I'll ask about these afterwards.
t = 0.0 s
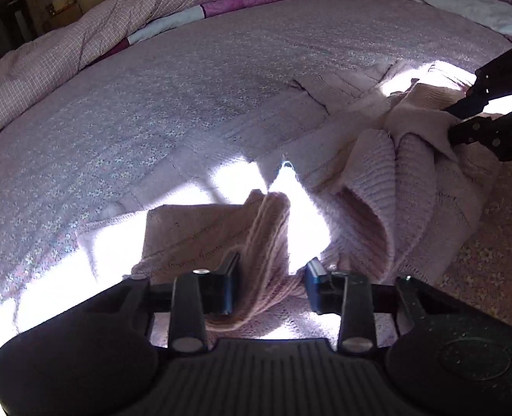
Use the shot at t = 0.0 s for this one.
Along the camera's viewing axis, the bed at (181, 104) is 14.8 in out.
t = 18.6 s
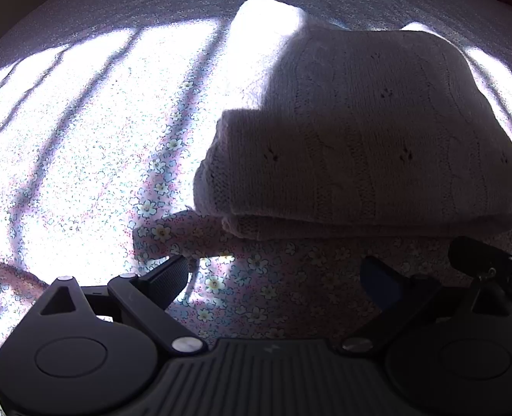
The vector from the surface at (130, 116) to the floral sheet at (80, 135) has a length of 2.0 in.
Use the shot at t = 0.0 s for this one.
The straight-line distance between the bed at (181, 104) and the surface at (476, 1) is 42.5 in.
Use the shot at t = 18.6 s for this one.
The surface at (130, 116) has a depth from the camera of 9.2 in.
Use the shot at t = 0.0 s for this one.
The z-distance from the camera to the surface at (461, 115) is 8.1 in.
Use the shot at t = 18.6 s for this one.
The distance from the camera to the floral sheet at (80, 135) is 8.8 in.
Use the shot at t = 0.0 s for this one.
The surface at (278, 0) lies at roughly 34.9 in from the camera.
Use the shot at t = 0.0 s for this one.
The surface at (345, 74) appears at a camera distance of 13.8 in.
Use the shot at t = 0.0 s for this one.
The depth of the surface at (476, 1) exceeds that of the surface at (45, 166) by 9.7 in.
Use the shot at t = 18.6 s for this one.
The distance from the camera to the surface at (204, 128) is 8.7 in.
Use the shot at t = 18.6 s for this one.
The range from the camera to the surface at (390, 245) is 6.2 in.
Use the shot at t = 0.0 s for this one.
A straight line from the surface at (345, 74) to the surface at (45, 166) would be 17.8 in long.
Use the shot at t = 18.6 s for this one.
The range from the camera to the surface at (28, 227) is 7.0 in.
